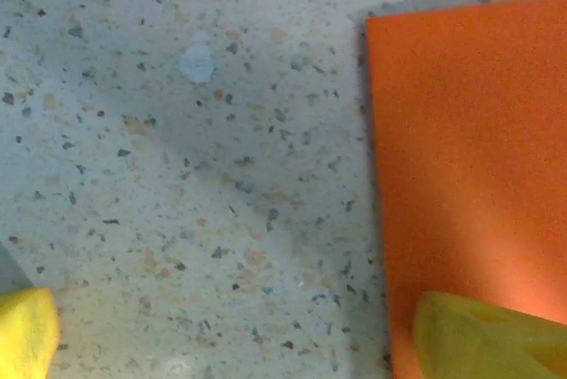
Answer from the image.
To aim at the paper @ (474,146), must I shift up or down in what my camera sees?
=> up
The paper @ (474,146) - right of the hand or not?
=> Yes.
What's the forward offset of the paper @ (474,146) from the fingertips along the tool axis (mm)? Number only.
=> 18
